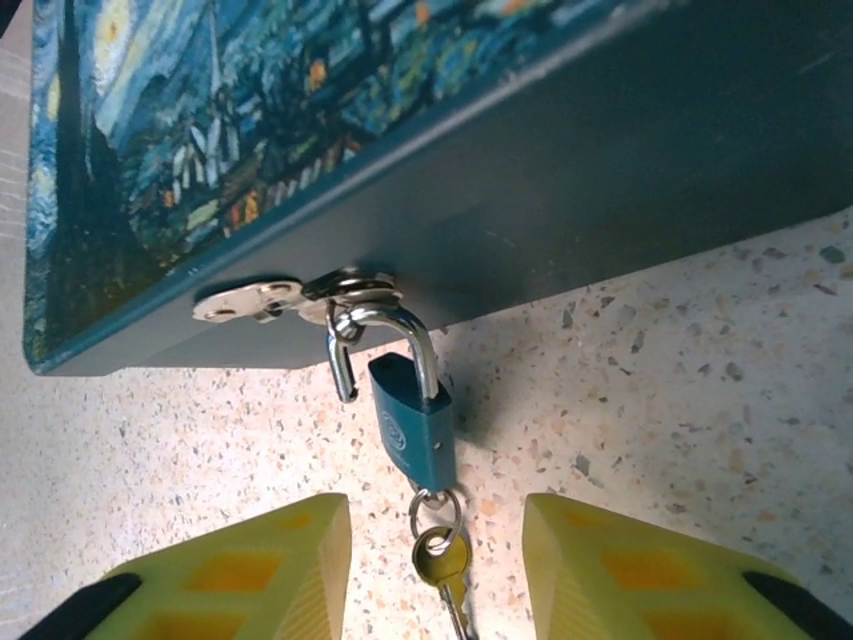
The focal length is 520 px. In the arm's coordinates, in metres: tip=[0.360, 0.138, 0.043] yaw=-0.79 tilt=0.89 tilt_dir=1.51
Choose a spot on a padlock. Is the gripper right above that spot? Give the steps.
Padlock: at (409, 396)
Where the gripper would land: (529, 495)
Offset right in the picture ≈ -0.011 m
Offset up in the picture ≈ 0.022 m
Picture right, in the arm's axes = (cos(yaw), sin(yaw)) = (cos(-0.79), sin(-0.79)) = (0.704, -0.710)
Picture up, in the arm's axes = (-sin(yaw), cos(yaw)) = (0.710, 0.704)
Move = offset right * picture right + offset up * picture up = -0.011 * (0.704, -0.710) + 0.022 * (0.710, 0.704) = (0.008, 0.023) m
Target = tip + move = (0.360, 0.138) + (0.008, 0.023) = (0.368, 0.161) m
Distance to move = sqrt(0.008^2 + 0.023^2) = 0.024 m
Lined up (within 0.02 m)? 0.024 >= 0.02, so no
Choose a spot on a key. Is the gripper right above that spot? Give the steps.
Key: at (443, 572)
Where the gripper would land: (529, 495)
Offset right in the picture ≈ -0.023 m
Offset up in the picture ≈ -0.020 m
Picture right, in the arm's axes = (cos(yaw), sin(yaw)) = (cos(-0.79), sin(-0.79)) = (0.704, -0.710)
Picture up, in the arm's axes = (-sin(yaw), cos(yaw)) = (0.710, 0.704)
Move = offset right * picture right + offset up * picture up = -0.023 * (0.704, -0.710) + (-0.020) * (0.710, 0.704) = (-0.030, 0.002) m
Target = tip + move = (0.360, 0.138) + (-0.030, 0.002) = (0.330, 0.140) m
Distance to move = sqrt((-0.030)^2 + 0.002^2) = 0.030 m
Lined up (within 0.02 m)? 0.030 >= 0.02, so no
